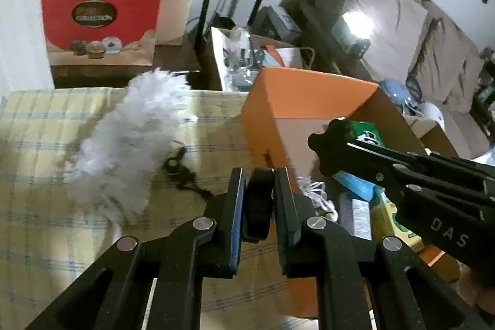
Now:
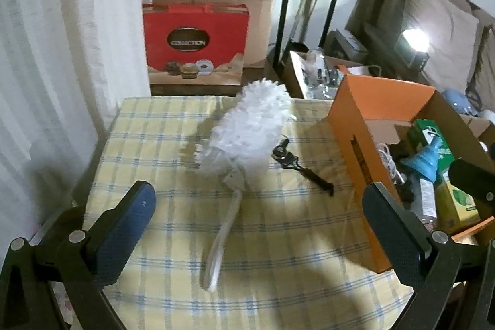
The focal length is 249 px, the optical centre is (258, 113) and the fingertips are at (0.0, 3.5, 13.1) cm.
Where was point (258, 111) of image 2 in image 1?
[142, 116]
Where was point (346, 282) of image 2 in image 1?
out of view
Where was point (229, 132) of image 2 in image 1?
[99, 149]
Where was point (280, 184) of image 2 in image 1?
[171, 210]
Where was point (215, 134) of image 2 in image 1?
[82, 153]
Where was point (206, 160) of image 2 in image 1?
[74, 185]
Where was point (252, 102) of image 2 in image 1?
[135, 104]
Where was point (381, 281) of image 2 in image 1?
[303, 326]
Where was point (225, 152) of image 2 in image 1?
[93, 177]
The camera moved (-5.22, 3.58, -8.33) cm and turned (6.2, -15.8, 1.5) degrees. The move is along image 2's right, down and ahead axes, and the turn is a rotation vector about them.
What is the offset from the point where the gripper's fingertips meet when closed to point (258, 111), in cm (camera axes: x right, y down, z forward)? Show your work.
Match in image 1: (142, 116)
Lens distortion: too large to triangulate
Depth ≈ 34.7 cm
Right of the camera = (x - centre x) × depth / focal length = (258 - 258) × 34.7 / 249 = 0.0 cm
Down from the camera = (y - centre y) × depth / focal length = (111 - 113) × 34.7 / 249 = -0.3 cm
From the fingertips = (right, down, depth) - fingertips = (0.0, -0.3, 34.7) - (0.0, 3.5, 13.1) = (0.0, -3.8, 21.6) cm
Between the fingers? no
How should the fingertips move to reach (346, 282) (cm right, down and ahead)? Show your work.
Match in image 1: out of view, so can't triangulate
Depth ≈ 22.7 cm
Right of the camera ≈ 10.2 cm
Down from the camera ≈ 19.7 cm
From the fingertips = (right, down, depth) - fingertips = (10.2, 19.7, 22.7) - (0.0, 3.5, 13.1) = (10.2, 16.2, 9.6) cm
Between the fingers? no
